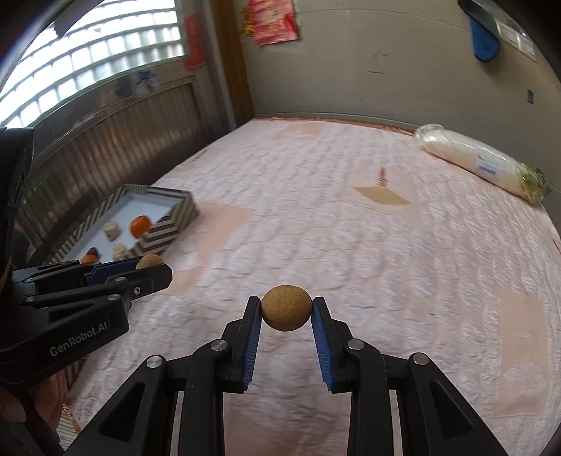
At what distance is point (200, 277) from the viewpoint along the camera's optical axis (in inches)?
7.90

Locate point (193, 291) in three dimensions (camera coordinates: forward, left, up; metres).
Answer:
(0.190, 0.084, -0.040)

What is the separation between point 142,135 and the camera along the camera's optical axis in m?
0.432

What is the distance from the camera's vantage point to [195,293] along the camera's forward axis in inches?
7.39

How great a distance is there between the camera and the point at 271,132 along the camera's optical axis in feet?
1.583

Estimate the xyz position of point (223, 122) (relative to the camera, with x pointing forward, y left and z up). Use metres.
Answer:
(0.681, 0.214, 0.466)

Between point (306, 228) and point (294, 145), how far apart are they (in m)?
0.251

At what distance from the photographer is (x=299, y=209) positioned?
0.831 feet

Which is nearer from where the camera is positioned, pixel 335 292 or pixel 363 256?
pixel 335 292

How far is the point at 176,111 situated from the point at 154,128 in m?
0.096

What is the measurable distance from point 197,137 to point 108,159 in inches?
12.54

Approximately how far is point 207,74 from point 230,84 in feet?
0.314

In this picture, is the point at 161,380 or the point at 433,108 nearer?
the point at 161,380

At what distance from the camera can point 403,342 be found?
5.23 inches

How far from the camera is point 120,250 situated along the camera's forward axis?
22.3 centimetres

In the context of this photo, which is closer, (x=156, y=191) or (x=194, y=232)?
(x=194, y=232)

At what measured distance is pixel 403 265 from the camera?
179 mm
